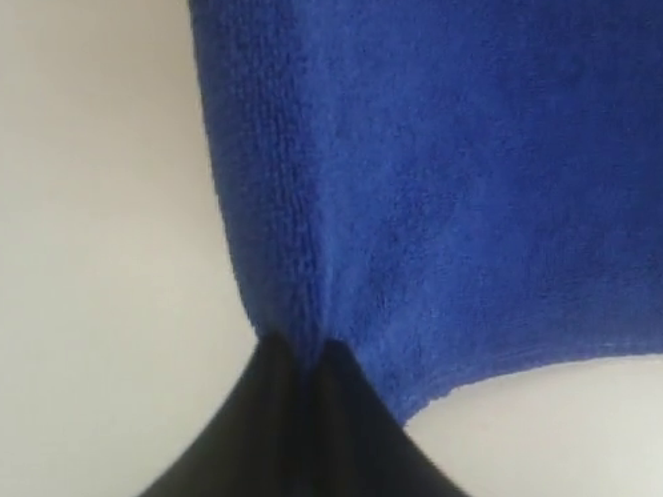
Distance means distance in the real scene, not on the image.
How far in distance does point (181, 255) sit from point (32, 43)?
3.23 inches

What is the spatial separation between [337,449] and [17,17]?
0.603 feet

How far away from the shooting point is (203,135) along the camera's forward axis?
208 mm

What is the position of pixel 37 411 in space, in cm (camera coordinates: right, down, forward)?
(-9.6, 5.3, 21.4)

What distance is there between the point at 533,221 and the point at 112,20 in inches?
5.75

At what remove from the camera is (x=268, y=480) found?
0.08 metres

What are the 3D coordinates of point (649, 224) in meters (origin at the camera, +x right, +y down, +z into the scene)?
(0.098, -0.008, 0.210)

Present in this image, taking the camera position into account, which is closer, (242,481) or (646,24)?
(242,481)

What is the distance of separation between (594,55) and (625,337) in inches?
3.46

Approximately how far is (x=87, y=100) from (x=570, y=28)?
0.496ft

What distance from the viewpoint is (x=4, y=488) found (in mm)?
216

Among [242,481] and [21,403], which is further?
[21,403]

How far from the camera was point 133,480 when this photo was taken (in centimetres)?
21.8

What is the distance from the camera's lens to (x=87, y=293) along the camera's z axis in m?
0.21

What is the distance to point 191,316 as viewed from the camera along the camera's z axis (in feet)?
0.70

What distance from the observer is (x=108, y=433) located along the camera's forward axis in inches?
8.51

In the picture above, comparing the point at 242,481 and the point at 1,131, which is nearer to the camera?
the point at 242,481

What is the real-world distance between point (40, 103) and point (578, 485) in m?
0.22

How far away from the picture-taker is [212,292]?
21.4 cm

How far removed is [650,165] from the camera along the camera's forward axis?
20.8cm

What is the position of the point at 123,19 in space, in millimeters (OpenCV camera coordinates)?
(-66, -73, 203)
